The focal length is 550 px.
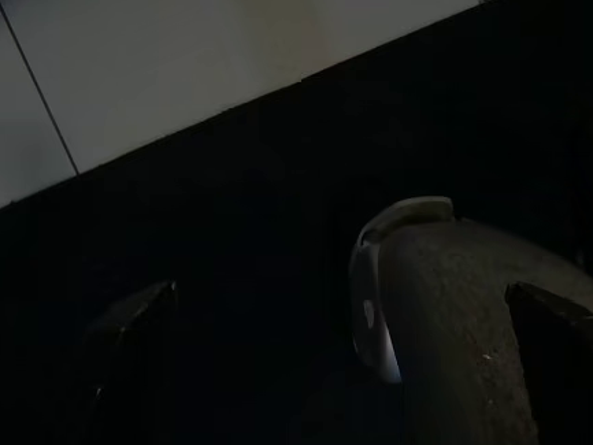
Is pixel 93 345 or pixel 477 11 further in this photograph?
pixel 477 11

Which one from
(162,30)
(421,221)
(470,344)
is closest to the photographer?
(470,344)

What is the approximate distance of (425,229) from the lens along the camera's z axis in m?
0.236

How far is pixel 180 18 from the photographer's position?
0.505 meters

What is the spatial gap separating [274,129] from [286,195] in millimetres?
62

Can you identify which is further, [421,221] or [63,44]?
[63,44]

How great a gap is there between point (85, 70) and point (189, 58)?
3.90 inches

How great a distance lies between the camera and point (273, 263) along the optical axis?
523 millimetres

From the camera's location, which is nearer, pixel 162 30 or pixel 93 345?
pixel 93 345

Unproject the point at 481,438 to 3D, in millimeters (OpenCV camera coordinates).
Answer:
(39, 46, 113)

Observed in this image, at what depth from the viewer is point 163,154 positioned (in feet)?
1.696

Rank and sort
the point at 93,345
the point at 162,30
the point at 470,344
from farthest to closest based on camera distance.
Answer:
the point at 162,30 > the point at 470,344 > the point at 93,345

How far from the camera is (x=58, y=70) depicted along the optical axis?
515 mm

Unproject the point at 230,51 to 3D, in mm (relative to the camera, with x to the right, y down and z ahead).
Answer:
(-60, -157, 506)

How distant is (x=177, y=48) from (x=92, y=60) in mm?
81

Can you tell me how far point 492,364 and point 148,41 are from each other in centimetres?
46.9

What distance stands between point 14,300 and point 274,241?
0.257 meters

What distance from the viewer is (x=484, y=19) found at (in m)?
0.515

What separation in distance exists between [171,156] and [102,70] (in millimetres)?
103

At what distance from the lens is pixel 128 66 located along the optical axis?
511 mm

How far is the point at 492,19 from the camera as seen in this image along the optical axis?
51.5 cm

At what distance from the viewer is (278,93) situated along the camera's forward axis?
0.513m

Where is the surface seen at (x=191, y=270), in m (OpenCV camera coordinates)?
(-0.101, 0.046, 0.524)
